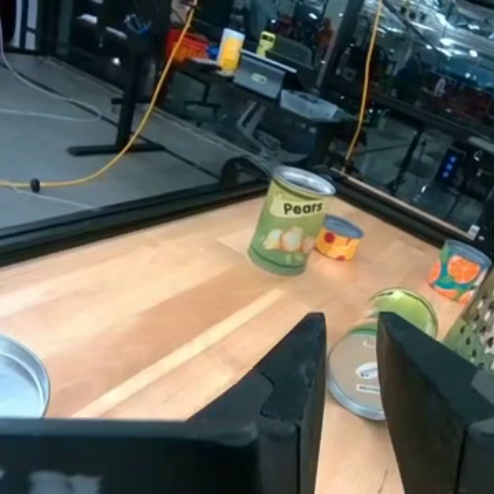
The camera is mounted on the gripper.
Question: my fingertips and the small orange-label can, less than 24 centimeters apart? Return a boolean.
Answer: false

